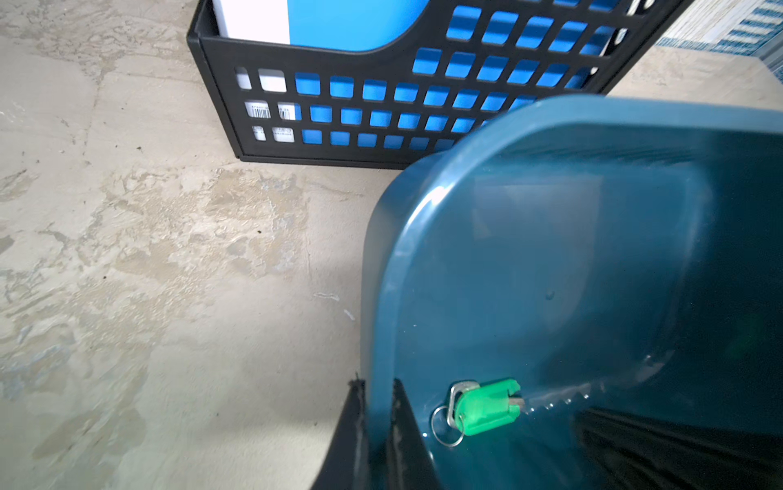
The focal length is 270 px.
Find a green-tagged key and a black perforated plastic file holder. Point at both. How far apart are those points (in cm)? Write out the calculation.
Green-tagged key: pixel (487, 409), depth ≈ 15.9 cm
Black perforated plastic file holder: pixel (482, 56), depth ≈ 15.5 cm
Difference across the image ≈ 18.9 cm
Depth difference = 15.9 − 15.5 = 0.4 cm
Total distance = √(difference across the image² + depth difference²) = √(18.9² + 0.4²) = 18.9 cm
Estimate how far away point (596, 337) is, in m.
0.169
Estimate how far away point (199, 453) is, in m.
0.142
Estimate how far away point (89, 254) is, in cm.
17.3
